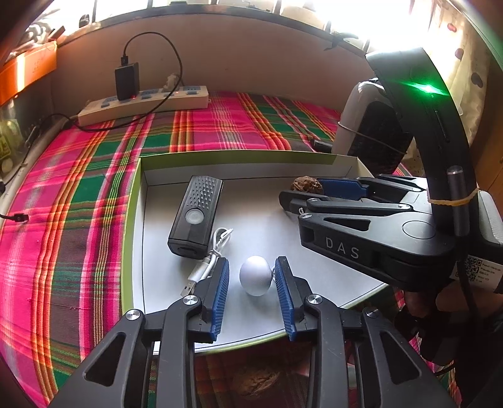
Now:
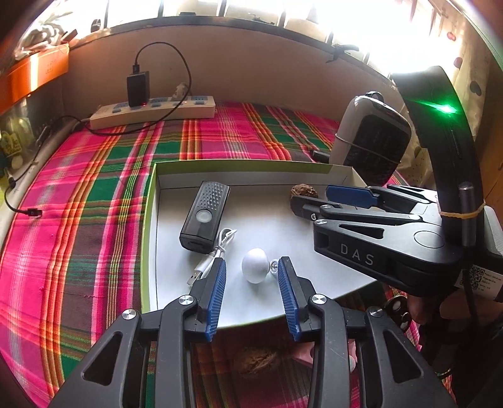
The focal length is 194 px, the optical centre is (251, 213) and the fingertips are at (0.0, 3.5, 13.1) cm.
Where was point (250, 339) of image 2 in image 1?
[250, 359]
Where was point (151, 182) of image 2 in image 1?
[135, 178]
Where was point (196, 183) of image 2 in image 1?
[186, 178]
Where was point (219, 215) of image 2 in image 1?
[212, 214]
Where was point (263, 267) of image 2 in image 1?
[265, 278]
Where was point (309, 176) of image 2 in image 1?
[310, 168]
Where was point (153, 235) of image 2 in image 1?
[139, 239]
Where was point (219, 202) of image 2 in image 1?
[211, 199]
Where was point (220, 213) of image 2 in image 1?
[213, 211]
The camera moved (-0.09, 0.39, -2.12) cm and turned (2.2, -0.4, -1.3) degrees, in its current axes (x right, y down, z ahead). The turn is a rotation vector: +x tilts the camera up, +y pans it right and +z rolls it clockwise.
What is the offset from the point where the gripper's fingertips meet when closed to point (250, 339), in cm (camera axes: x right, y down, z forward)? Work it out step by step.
Match in image 1: (250, 359)
Lens distortion: too large to triangulate
Estimated depth ~ 11.6 cm
Right of the camera ~ -0.1 cm
Down from the camera ~ 8.9 cm
From the fingertips = (right, down, depth) - fingertips = (-0.1, 8.9, 11.6) - (0.0, 3.5, 13.1) = (-0.1, 5.4, -1.5) cm
Between the fingers? no
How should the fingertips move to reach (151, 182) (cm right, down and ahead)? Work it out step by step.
Match in image 1: (135, 178)
Lens distortion: too large to triangulate
Estimated depth ~ 14.6 cm
Right of the camera ~ -8.4 cm
Down from the camera ~ -2.6 cm
From the fingertips = (right, down, depth) - fingertips = (-8.4, -2.6, 14.6) - (0.0, 3.5, 13.1) = (-8.4, -6.1, 1.5) cm
Between the fingers? no
